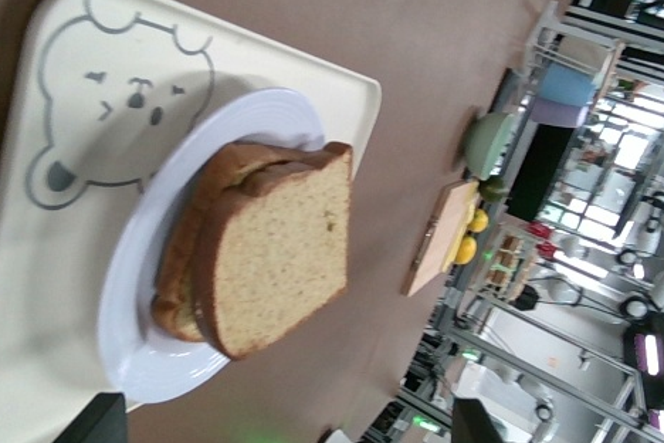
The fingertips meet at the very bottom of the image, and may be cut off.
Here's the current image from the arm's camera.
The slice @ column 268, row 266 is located 172 millimeters from the end effector's fingertips.
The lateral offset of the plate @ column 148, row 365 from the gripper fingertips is 101 millimeters to the left.
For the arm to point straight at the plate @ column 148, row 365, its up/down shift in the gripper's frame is 47 millimeters down.
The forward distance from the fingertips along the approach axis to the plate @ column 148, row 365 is 176 millimeters.
